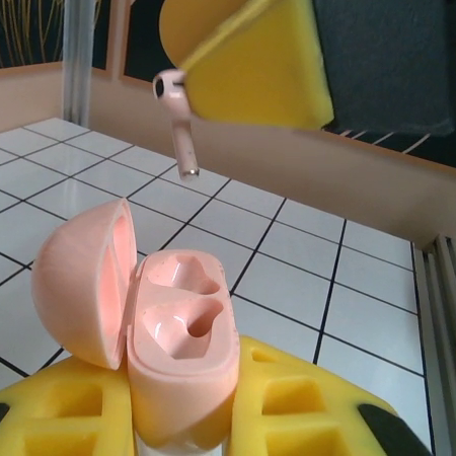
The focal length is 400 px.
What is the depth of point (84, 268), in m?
0.066
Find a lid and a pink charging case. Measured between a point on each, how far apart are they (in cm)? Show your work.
Lid: pixel (84, 266), depth ≈ 6.6 cm
Pink charging case: pixel (165, 311), depth ≈ 7.9 cm
Gap across the image ≈ 1.7 cm
Depth gap = 7.9 − 6.6 = 1.3 cm
Total distance = √(gap across the image² + depth gap²) = √(1.7² + 1.3²) = 2.1 cm
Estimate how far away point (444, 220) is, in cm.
64.2
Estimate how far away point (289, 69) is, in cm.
9.7
